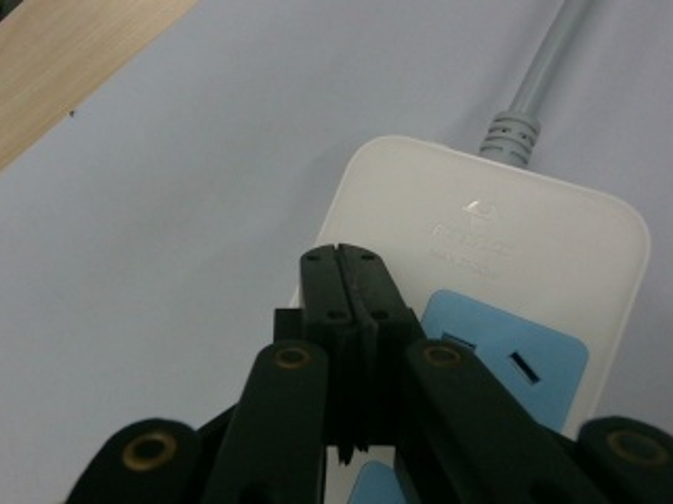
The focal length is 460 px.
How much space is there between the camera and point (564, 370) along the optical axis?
0.102 metres

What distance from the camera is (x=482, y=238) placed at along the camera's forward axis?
0.361ft

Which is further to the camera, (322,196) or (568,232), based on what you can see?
(322,196)

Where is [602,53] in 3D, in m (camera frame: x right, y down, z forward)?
(0.081, -0.061, 0.145)

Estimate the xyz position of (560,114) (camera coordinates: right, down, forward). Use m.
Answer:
(0.068, -0.042, 0.144)

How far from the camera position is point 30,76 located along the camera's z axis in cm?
21.8

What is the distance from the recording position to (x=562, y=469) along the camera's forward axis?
0.172ft

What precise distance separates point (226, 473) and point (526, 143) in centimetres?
10.8

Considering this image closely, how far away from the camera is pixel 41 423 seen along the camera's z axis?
15.6 cm

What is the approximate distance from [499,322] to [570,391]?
20 mm

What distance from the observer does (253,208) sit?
15.6 centimetres

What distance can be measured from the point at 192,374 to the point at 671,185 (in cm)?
15.5

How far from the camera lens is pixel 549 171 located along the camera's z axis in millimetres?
141

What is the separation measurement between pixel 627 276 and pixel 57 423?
18.0 centimetres

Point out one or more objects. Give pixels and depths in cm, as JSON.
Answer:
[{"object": "white power strip", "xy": [486, 261], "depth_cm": 10.9}]

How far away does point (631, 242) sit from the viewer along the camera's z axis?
0.340 ft

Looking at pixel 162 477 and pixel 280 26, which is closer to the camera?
pixel 162 477

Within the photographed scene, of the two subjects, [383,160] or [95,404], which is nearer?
[383,160]
